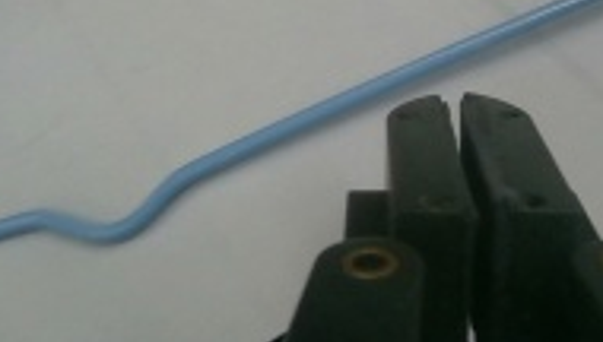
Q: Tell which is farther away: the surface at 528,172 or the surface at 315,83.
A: the surface at 315,83
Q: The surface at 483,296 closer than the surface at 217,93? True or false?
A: true
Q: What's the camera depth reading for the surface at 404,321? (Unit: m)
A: 0.061 m
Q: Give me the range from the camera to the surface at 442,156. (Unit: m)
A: 0.083 m
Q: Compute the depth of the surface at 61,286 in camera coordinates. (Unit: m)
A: 0.175 m
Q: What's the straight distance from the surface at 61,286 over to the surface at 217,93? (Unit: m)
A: 0.060 m
